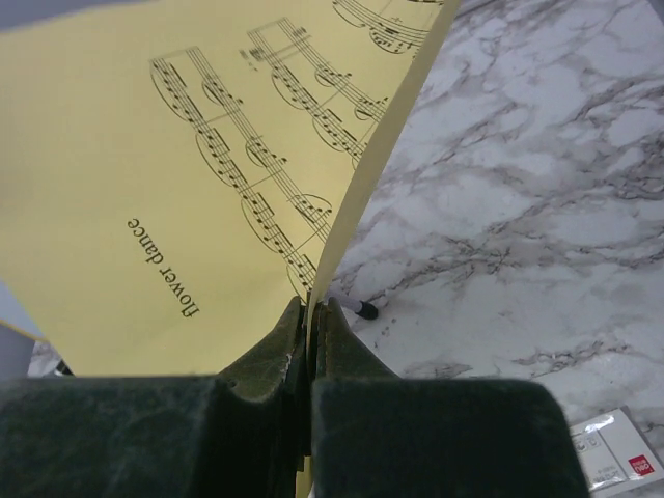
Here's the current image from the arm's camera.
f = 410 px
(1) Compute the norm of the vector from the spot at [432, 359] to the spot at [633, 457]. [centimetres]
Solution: about 18.8 cm
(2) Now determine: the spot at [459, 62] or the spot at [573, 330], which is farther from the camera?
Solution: the spot at [459, 62]
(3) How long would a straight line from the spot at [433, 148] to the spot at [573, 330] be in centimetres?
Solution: about 28.1 cm
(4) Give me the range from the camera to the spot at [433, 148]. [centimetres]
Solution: about 54.5 cm
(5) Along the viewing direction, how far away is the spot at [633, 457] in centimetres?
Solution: about 32.0 cm
